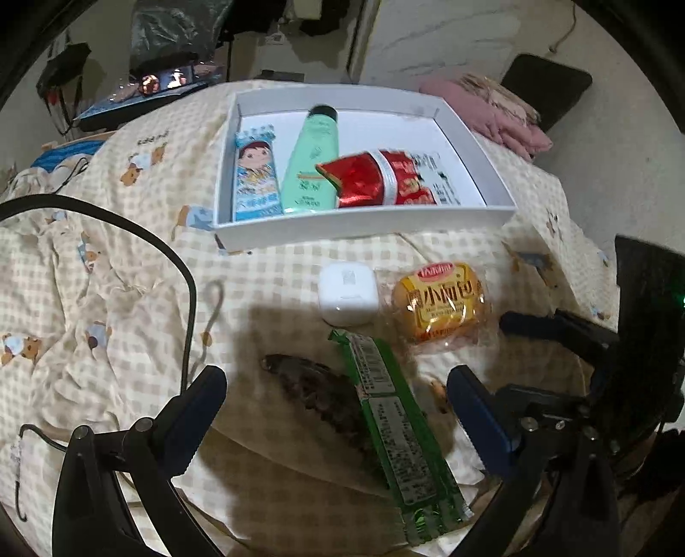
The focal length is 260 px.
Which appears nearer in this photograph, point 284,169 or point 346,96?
point 284,169

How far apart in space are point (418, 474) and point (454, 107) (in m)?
0.815

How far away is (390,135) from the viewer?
0.259 metres

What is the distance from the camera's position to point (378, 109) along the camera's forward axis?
0.271m

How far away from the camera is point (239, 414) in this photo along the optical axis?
0.139 meters

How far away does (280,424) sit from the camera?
0.455ft

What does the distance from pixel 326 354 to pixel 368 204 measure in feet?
0.354

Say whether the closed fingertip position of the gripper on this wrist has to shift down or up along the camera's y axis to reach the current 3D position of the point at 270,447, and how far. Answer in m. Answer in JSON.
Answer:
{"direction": "down", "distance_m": 0.053}

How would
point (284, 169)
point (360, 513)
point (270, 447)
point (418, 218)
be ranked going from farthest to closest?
point (284, 169), point (418, 218), point (270, 447), point (360, 513)

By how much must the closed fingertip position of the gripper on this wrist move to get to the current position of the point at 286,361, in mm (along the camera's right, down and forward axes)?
(-31, 9, 33)

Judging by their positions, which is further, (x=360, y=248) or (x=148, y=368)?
(x=360, y=248)

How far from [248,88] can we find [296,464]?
0.380 m

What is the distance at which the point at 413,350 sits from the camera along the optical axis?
0.575ft

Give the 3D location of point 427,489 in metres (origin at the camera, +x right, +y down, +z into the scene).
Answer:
(0.038, 0.082, 0.082)

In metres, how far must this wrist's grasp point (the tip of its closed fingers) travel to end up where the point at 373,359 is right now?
0.025

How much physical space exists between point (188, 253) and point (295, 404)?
139 mm

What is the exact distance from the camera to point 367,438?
0.133 metres

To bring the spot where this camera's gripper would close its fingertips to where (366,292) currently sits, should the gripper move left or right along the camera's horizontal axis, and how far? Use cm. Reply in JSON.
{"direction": "right", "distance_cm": 2.2}

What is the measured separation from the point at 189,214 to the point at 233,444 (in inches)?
7.15

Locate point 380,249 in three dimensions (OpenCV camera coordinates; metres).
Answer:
(0.037, -0.035, 0.212)

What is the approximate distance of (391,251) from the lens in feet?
0.693

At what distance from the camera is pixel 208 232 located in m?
0.194

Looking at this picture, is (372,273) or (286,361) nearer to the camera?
(286,361)

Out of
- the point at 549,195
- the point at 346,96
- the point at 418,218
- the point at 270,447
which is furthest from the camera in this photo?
the point at 549,195

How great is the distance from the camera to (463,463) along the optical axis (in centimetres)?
14.0

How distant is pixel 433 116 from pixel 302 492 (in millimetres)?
418

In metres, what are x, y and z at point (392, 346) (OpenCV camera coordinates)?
(0.039, 0.038, 0.177)
